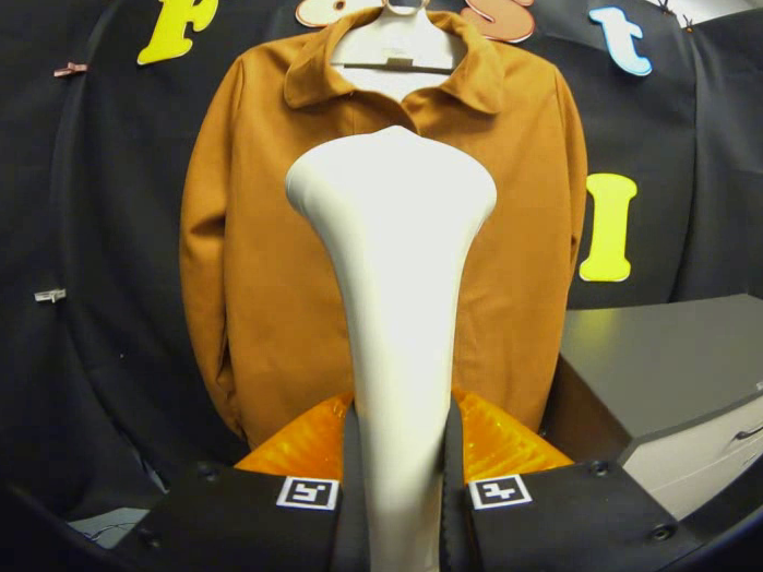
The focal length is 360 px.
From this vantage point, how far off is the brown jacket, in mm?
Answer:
319
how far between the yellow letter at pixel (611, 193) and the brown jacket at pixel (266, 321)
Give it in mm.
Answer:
843
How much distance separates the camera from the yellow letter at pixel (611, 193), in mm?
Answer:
801
